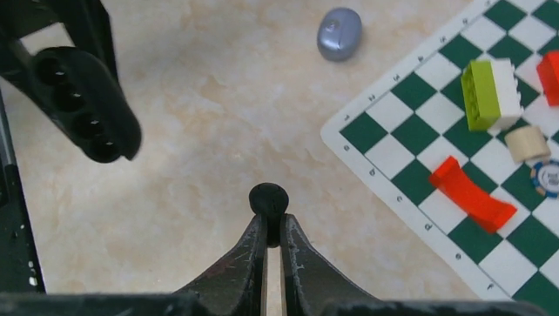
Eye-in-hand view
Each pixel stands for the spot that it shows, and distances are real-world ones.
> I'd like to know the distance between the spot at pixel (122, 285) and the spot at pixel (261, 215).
About 11.6 inches.
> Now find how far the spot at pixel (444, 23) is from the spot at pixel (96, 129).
About 15.7 inches.
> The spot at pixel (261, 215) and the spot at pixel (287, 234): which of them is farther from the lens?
The spot at pixel (261, 215).
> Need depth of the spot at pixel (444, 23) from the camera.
About 17.3 inches.
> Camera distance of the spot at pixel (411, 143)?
About 15.3 inches.
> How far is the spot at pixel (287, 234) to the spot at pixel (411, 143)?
About 12.0 inches.
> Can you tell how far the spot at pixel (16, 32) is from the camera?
About 9.0 inches.
